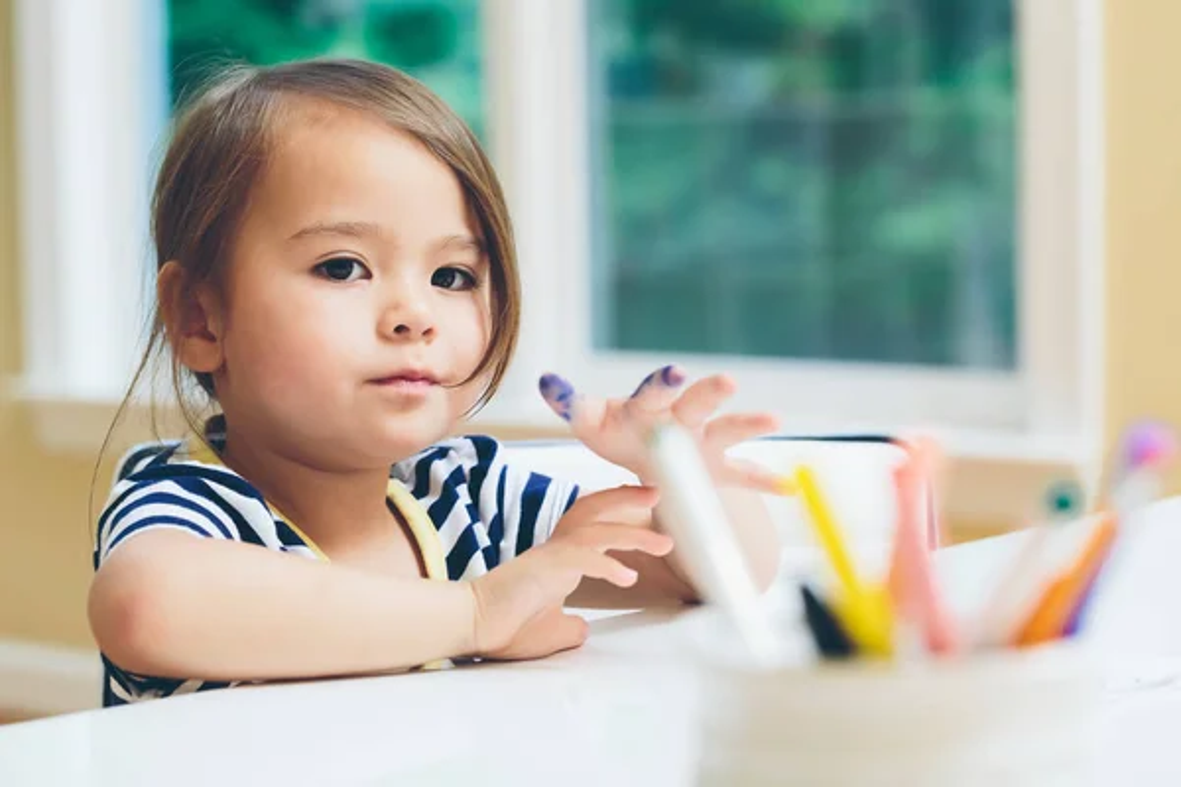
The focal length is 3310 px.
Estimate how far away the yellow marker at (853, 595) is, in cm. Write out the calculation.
Edge pixels: (807, 465), (872, 658)
Real size parallel to the image plane ≈ 5.1 cm
Apparent size = √((872 - 807)² + (658 - 465)²) = 204 px
Distance = focal length · real size / apparent size = 3310 · 5.1 / 204 = 82.8 cm
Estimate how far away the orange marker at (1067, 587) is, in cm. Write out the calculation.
Edge pixels: (1116, 513), (1034, 645)
Real size parallel to the image plane ≈ 4.0 cm
Apparent size = √((1116 - 1034)² + (645 - 513)²) = 155 px
Distance = focal length · real size / apparent size = 3310 · 4.0 / 155 = 85.4 cm
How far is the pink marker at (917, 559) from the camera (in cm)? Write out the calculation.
Edge pixels: (911, 439), (933, 653)
Real size parallel to the image plane ≈ 5.4 cm
Apparent size = √((933 - 911)² + (653 - 439)²) = 215 px
Distance = focal length · real size / apparent size = 3310 · 5.4 / 215 = 83.1 cm
